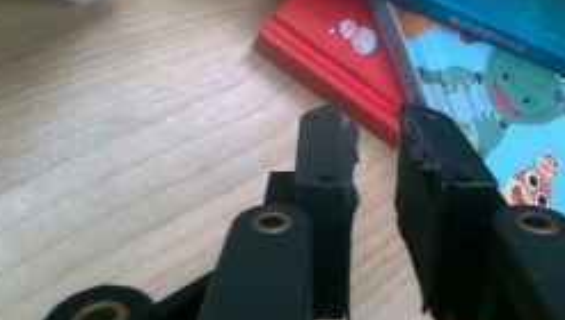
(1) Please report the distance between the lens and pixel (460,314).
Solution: I'd say 8.3 centimeters.
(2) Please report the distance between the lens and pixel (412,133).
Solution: I'd say 9.7 centimeters.
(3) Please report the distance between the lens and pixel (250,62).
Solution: I'd say 15.3 centimeters.
